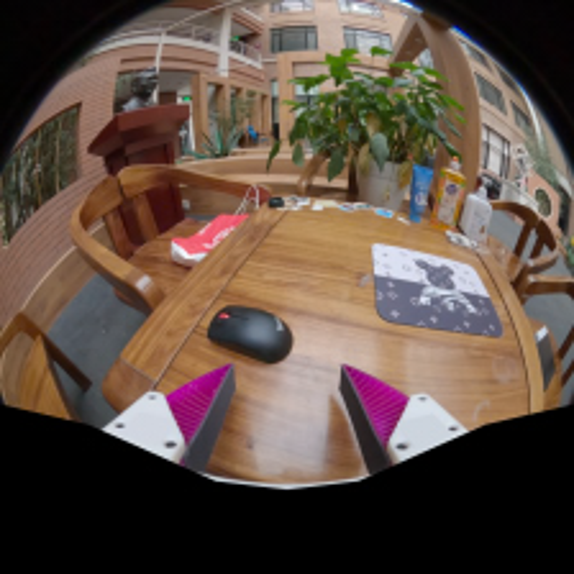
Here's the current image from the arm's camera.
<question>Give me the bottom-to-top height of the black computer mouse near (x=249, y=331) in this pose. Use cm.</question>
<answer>Approximately 2.7 centimeters</answer>
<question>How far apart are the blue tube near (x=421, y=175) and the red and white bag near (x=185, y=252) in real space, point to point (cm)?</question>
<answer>Approximately 69.3 centimeters</answer>
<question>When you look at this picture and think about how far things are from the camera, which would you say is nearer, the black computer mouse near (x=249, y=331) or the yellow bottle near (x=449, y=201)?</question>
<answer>The black computer mouse</answer>
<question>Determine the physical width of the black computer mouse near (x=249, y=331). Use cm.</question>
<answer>Approximately 5.1 centimeters</answer>
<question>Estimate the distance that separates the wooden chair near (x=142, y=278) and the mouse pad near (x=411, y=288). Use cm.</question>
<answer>Approximately 48.7 centimeters</answer>
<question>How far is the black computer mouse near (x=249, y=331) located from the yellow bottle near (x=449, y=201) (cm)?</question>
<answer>Approximately 58.9 centimeters</answer>
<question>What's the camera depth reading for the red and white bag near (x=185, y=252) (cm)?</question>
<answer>Approximately 60.7 centimeters</answer>
